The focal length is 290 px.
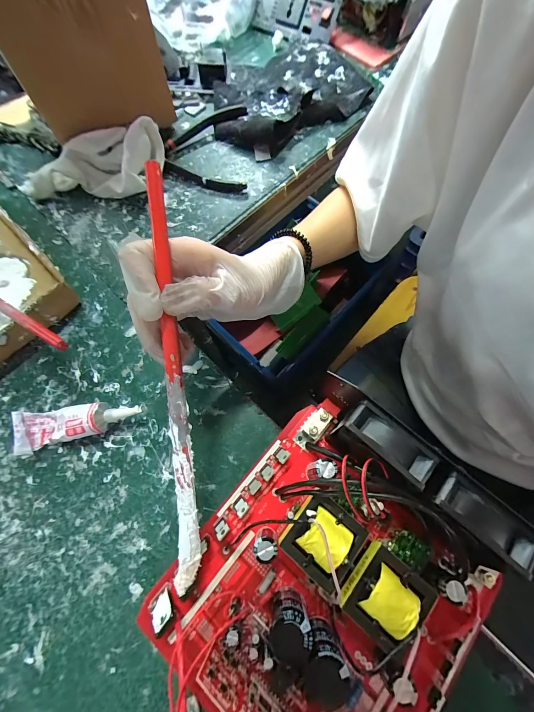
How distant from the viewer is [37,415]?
0.243m

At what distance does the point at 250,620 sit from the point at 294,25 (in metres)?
0.662

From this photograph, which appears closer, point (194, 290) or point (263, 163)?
point (194, 290)

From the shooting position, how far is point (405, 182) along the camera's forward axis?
219 mm

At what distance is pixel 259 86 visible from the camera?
37.0cm

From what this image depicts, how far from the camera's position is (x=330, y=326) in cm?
83.4

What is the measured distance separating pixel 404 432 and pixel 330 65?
1.440ft

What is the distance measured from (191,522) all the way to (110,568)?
0.088 meters

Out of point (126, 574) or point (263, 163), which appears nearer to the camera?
point (126, 574)

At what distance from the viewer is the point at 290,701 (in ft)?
0.616

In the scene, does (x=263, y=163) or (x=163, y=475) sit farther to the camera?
(x=263, y=163)

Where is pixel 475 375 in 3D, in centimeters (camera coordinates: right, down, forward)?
(18.9, 1.8, 26.7)

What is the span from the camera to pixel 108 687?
0.191 m

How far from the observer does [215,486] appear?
23.7cm

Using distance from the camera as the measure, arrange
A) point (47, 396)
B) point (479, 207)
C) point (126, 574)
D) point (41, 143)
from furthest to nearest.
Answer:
point (41, 143) → point (47, 396) → point (126, 574) → point (479, 207)

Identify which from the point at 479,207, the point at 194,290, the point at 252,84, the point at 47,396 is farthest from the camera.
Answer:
the point at 252,84

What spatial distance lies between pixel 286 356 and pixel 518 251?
25.02 inches

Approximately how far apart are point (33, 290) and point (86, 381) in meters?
0.115

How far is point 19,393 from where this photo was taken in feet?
0.847

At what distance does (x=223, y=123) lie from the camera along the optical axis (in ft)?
1.166

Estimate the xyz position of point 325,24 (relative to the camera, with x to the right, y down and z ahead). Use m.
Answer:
(0.076, -0.428, 0.379)

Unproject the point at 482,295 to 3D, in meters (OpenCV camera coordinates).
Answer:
(0.151, -0.043, 0.205)

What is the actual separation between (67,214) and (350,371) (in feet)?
1.428
